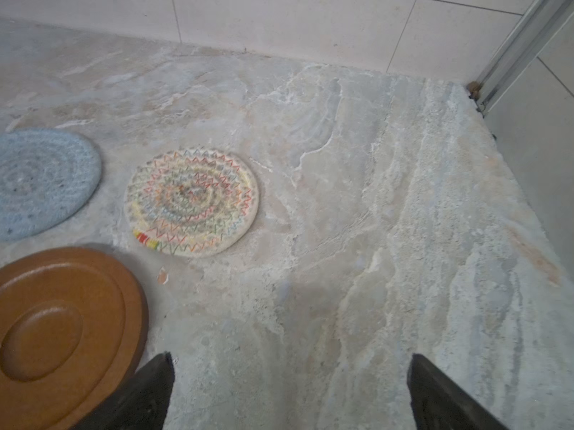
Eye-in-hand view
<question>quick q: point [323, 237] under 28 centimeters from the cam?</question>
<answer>yes</answer>
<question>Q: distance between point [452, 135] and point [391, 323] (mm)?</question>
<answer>I get 235 millimeters.</answer>
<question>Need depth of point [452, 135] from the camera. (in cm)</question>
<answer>Its depth is about 29.1 centimeters.</answer>
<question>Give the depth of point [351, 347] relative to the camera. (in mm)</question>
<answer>Close to 156 millimeters.</answer>
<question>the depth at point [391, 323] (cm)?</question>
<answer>16.7 centimeters from the camera.</answer>
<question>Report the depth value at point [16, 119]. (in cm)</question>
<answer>About 24.1 centimeters.</answer>
